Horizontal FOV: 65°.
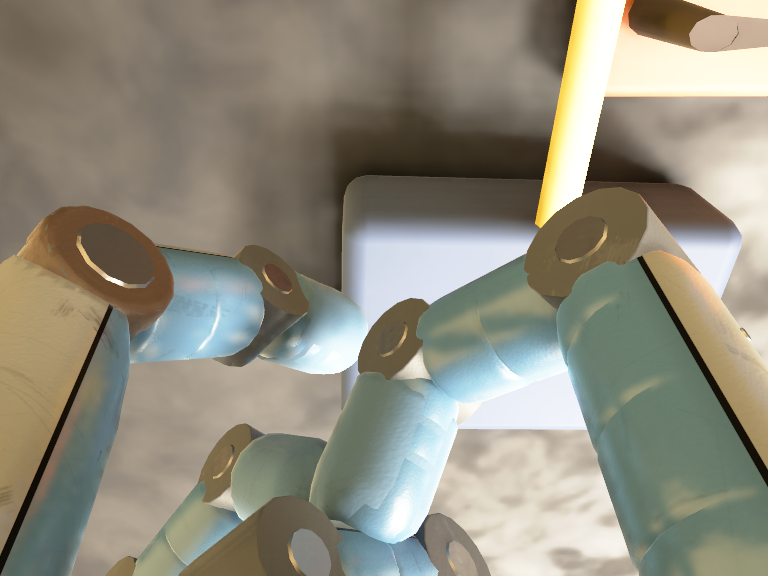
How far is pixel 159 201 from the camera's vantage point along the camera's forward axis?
0.22 metres

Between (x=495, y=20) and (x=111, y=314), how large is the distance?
0.528 feet

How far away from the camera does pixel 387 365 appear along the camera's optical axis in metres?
0.11

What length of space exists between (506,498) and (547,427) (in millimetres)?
104

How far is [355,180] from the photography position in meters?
0.21

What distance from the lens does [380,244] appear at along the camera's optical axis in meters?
0.18

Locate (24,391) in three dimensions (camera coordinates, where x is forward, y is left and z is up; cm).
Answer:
(6.6, 3.9, -1.1)

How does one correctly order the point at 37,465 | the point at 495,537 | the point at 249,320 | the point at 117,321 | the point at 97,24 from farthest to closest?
the point at 495,537 > the point at 97,24 > the point at 249,320 > the point at 117,321 > the point at 37,465

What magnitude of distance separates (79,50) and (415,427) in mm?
170

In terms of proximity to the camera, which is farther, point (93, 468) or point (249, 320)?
point (249, 320)

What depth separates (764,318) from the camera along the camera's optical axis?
0.853 feet

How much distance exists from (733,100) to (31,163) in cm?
24.9

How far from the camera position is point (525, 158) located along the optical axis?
218 millimetres

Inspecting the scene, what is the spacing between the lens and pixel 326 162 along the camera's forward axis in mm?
216

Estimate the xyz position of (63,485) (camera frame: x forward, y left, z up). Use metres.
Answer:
(0.063, 0.034, -0.021)

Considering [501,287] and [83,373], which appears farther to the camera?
[501,287]

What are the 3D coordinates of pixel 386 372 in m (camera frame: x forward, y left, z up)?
(0.111, 0.000, -0.016)

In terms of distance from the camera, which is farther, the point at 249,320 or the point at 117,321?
the point at 249,320

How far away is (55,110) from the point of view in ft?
0.67

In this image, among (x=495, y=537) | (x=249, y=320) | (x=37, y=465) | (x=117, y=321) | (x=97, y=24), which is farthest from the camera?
(x=495, y=537)

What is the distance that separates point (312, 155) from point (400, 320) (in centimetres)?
11.4

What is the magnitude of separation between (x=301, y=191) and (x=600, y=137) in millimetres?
110

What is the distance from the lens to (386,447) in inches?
4.08
